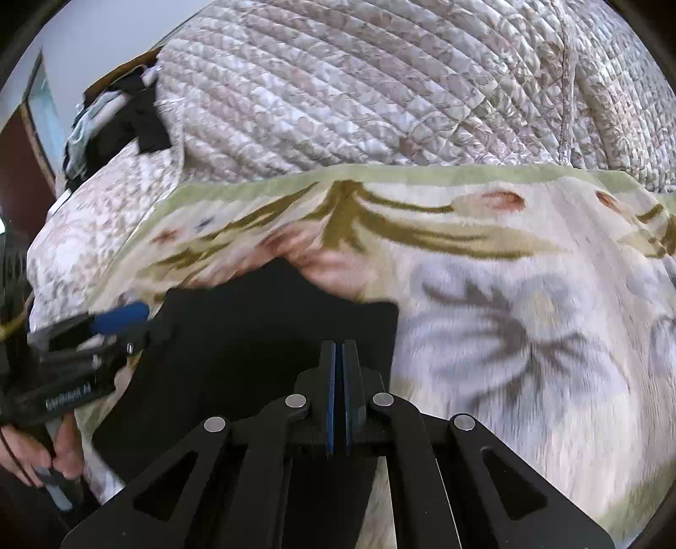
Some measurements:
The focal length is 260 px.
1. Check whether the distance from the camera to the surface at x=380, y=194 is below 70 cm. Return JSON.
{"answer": true}
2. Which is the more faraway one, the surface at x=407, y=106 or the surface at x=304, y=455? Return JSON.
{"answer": "surface at x=407, y=106"}
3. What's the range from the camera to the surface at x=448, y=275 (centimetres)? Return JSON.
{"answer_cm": 19.9}
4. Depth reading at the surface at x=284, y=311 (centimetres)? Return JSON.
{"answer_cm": 18.4}
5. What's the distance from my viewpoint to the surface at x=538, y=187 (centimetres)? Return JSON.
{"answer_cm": 24.7}
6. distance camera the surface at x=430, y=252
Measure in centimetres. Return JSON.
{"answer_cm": 22.2}
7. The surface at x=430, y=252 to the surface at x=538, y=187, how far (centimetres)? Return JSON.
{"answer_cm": 20.7}
